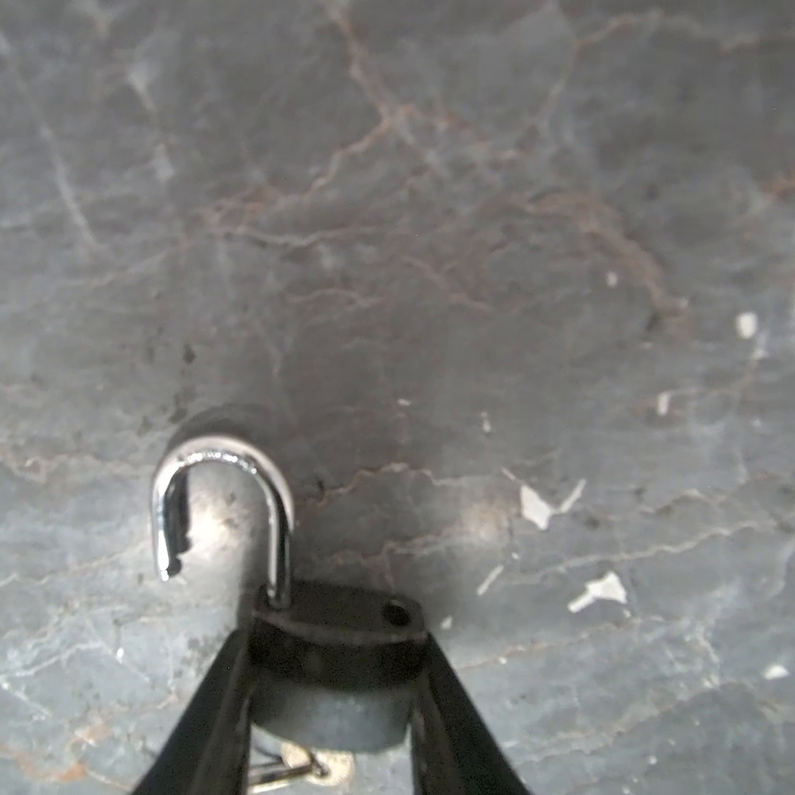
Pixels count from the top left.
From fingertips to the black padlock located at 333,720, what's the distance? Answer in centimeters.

1.3

